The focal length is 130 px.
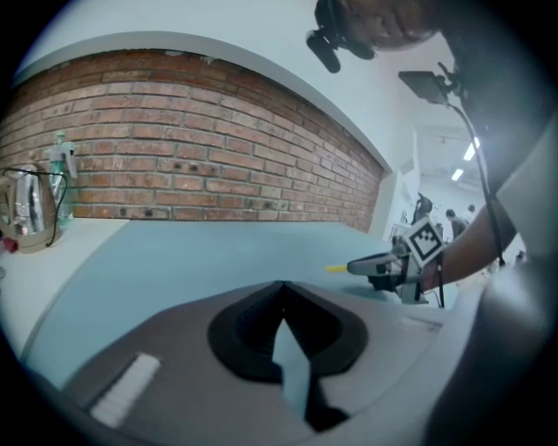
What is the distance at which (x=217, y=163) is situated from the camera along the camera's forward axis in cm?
45.8

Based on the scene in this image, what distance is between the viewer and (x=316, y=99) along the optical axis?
49.9 centimetres

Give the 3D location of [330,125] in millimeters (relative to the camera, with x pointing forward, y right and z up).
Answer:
(697, 322, 600)

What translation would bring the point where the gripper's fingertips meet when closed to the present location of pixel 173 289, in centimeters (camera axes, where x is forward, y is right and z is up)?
(5.9, -18.4, -6.2)

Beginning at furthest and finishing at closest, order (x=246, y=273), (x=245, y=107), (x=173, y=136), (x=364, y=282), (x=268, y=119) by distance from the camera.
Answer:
(x=268, y=119), (x=245, y=107), (x=173, y=136), (x=364, y=282), (x=246, y=273)

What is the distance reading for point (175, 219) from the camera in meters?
0.43

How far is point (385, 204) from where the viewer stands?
1371mm

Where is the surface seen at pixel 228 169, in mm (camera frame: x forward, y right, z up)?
(488, -202, 202)

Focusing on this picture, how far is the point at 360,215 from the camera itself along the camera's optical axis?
4.130ft

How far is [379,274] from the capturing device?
214 mm

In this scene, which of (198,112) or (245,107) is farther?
(245,107)

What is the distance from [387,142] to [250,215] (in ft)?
4.64

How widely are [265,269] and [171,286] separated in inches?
7.55

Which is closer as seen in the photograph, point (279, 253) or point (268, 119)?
point (279, 253)

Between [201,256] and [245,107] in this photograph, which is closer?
[201,256]

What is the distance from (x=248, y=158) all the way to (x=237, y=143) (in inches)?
3.10

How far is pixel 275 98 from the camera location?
1.576 ft

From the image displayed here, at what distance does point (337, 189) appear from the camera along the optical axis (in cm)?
90.5

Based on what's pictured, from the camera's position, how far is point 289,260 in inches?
13.74

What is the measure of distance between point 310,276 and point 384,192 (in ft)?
5.56

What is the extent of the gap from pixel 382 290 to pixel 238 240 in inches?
16.74

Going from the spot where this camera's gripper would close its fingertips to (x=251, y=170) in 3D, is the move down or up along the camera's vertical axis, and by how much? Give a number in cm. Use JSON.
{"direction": "up", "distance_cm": 26.7}

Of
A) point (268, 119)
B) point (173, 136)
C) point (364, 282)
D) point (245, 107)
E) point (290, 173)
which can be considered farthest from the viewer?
point (290, 173)

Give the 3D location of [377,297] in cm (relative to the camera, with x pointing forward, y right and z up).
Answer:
(23.7, 22.2, -17.8)

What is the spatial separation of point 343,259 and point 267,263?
0.829ft

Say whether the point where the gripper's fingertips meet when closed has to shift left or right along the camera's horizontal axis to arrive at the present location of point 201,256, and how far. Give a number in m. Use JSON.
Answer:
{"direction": "left", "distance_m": 0.191}

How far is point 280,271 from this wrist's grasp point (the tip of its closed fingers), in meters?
0.20
